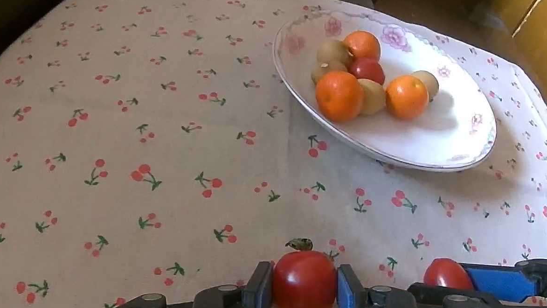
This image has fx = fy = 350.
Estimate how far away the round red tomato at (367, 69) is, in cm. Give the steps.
True size ≈ 2.7 cm
Edge pixels: (350, 64), (384, 74)
Size in pixels = √((384 − 350)² + (74 − 64)²) = 35 px
Distance from the camera = focal length × true size / size in pixels = 350 × 2.7 / 35 = 27.0 cm
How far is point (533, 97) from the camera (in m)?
0.375
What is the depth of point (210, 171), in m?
0.199
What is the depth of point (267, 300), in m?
0.127
